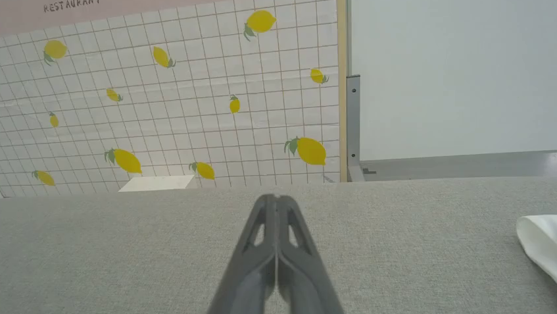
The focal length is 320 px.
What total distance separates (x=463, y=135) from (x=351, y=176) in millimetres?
367

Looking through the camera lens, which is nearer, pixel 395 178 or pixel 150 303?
pixel 150 303

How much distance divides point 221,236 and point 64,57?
84.0 centimetres

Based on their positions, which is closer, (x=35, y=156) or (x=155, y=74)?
(x=155, y=74)

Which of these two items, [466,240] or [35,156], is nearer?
[466,240]

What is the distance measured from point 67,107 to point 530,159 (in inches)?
56.60

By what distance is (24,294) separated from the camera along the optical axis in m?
0.28

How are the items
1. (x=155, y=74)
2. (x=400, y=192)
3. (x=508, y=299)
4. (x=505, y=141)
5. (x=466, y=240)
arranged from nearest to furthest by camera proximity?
(x=508, y=299) < (x=466, y=240) < (x=400, y=192) < (x=155, y=74) < (x=505, y=141)

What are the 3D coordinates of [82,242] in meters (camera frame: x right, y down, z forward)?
(-0.221, 0.097, 0.350)

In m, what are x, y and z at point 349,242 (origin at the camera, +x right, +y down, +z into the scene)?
(0.069, 0.083, 0.313)

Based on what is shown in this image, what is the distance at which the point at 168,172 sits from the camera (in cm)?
99.6

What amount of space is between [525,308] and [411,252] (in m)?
0.09

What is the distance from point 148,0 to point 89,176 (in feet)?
1.95

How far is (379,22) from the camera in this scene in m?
0.93

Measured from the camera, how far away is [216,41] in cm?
82.0

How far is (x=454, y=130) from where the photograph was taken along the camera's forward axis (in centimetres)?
102.6

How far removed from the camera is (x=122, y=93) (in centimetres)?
90.5

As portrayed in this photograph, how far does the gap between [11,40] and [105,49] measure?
11.33 inches

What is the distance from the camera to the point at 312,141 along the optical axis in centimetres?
89.5

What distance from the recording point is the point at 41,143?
1.00m

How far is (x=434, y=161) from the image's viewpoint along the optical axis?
42.30 inches

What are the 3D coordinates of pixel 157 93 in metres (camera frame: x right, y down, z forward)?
(-0.334, -0.175, 0.893)

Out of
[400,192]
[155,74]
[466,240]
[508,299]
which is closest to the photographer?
[508,299]
